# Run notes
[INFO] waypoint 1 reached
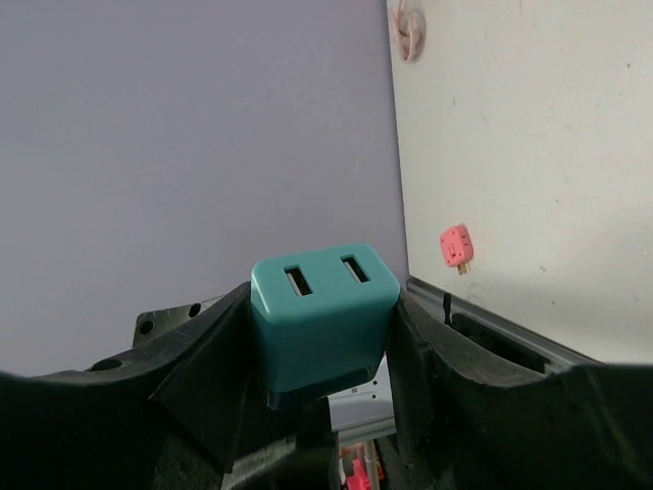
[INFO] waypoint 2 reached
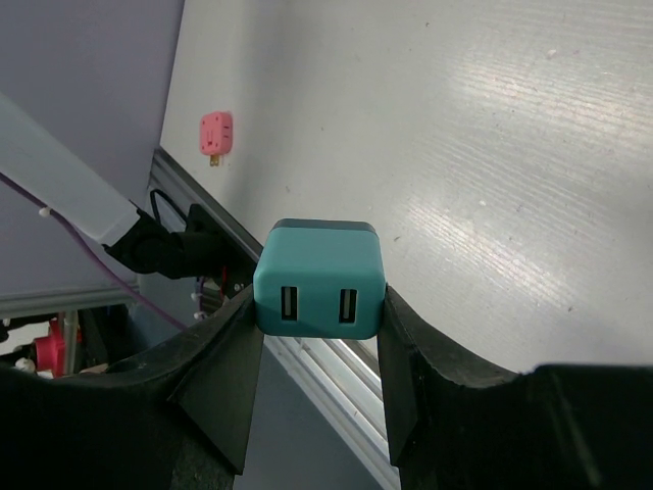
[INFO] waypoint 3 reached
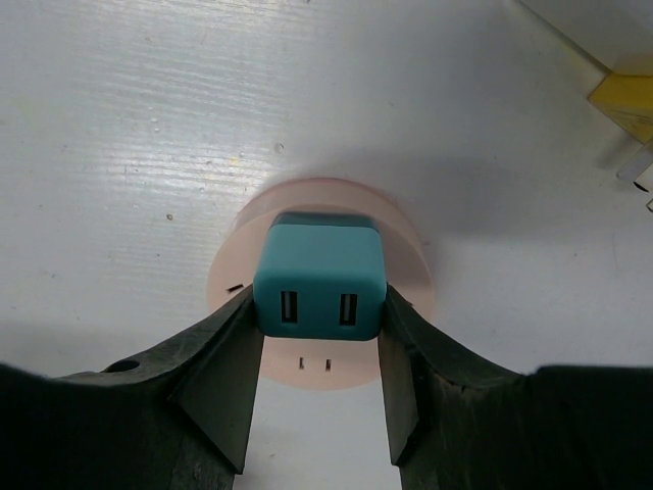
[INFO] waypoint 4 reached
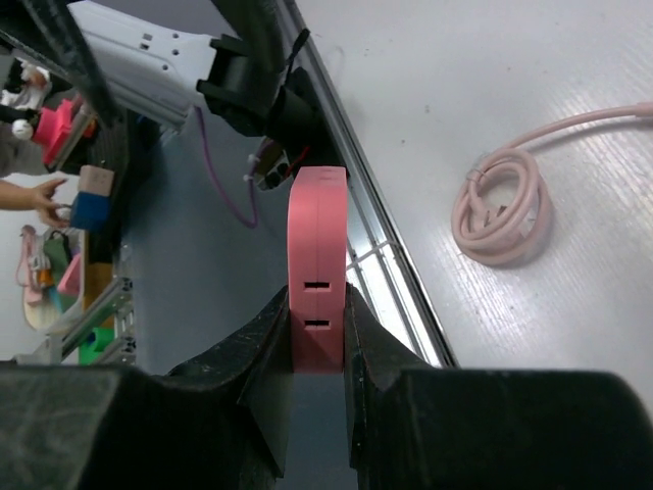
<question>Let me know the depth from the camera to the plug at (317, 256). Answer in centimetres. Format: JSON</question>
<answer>{"value_cm": 11.2}</answer>
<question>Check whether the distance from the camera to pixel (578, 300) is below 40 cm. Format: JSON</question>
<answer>{"value": true}</answer>
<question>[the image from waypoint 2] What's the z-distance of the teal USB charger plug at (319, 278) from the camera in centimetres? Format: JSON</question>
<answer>{"value_cm": 12.1}</answer>
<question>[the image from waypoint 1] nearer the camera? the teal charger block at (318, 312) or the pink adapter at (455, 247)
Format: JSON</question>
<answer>{"value": "teal charger block"}</answer>
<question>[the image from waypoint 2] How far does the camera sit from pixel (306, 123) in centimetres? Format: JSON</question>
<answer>{"value_cm": 44.0}</answer>
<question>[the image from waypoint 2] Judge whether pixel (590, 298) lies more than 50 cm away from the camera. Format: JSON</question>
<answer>{"value": false}</answer>
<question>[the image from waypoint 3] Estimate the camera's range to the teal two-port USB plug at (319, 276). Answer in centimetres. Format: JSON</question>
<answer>{"value_cm": 12.1}</answer>
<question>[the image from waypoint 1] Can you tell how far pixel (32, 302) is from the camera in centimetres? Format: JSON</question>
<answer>{"value_cm": 68.9}</answer>
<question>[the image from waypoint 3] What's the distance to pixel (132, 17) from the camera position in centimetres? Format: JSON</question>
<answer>{"value_cm": 14.7}</answer>
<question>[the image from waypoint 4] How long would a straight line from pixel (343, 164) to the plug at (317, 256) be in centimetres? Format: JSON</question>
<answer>{"value_cm": 37.3}</answer>
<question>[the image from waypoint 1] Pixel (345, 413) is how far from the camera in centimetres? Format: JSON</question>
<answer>{"value_cm": 83.3}</answer>
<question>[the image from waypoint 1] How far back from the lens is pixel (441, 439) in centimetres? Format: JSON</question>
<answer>{"value_cm": 7.5}</answer>
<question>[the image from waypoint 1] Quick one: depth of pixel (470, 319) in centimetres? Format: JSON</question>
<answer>{"value_cm": 62.1}</answer>
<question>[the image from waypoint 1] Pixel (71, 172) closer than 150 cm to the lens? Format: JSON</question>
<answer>{"value": true}</answer>
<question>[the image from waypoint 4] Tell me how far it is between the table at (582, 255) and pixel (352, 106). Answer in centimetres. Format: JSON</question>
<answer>{"value_cm": 30.8}</answer>
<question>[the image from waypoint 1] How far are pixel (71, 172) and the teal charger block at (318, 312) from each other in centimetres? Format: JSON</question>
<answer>{"value_cm": 74.8}</answer>
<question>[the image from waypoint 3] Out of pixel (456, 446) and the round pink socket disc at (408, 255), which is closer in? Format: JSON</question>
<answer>{"value": "pixel (456, 446)"}</answer>
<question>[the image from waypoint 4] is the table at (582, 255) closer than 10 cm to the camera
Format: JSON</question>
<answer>{"value": false}</answer>
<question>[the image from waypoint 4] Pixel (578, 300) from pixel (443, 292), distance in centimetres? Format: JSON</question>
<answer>{"value_cm": 10.6}</answer>
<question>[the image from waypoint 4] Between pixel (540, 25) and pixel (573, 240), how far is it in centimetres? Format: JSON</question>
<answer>{"value_cm": 20.4}</answer>
